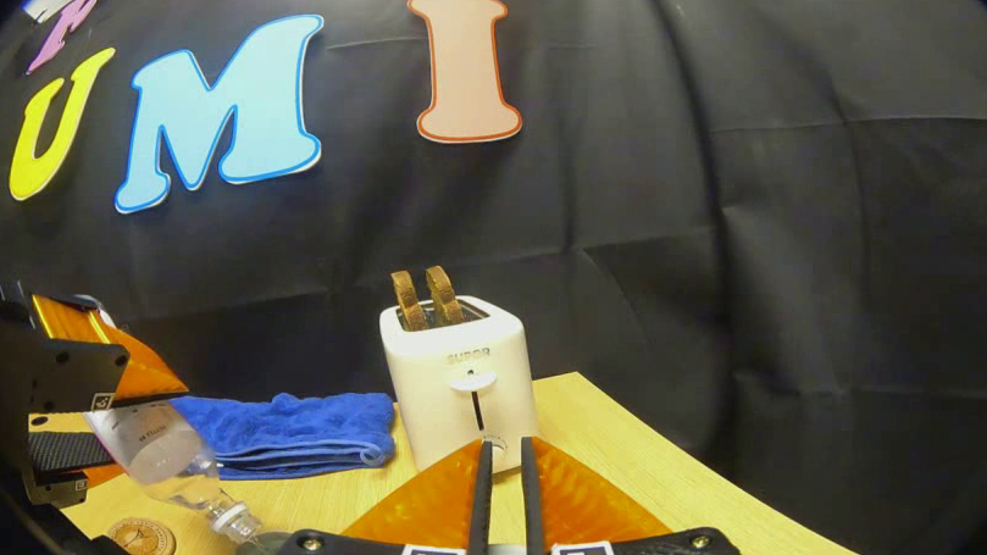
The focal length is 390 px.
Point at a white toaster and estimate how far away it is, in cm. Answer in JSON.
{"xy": [459, 364], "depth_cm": 30.2}
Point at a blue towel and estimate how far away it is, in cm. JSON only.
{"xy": [290, 437], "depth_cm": 35.4}
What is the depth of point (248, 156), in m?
0.420
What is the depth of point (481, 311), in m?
0.396
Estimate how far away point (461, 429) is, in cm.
30.7
